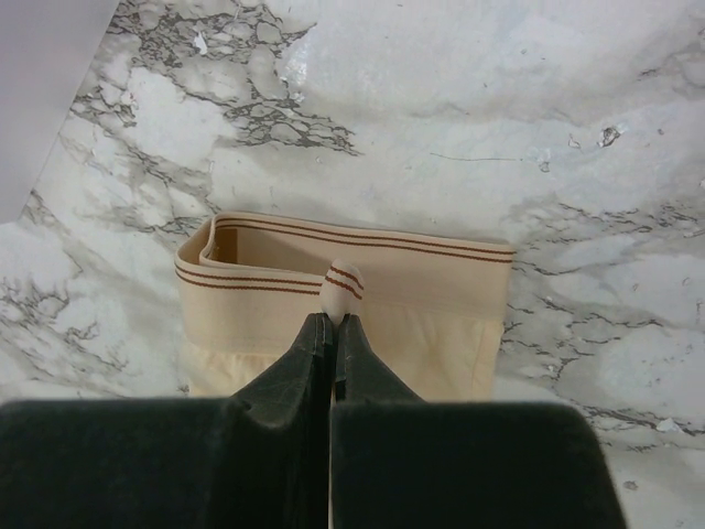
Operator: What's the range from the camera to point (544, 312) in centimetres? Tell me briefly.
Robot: 19.6 cm from the camera.
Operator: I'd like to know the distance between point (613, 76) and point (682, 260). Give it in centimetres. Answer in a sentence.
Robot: I get 7.9 cm.
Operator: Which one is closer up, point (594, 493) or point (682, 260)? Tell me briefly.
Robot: Closer: point (594, 493)
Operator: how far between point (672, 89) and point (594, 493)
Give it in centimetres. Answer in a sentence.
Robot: It's about 18.4 cm.
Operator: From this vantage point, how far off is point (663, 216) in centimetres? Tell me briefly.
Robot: Looks like 17.2 cm.
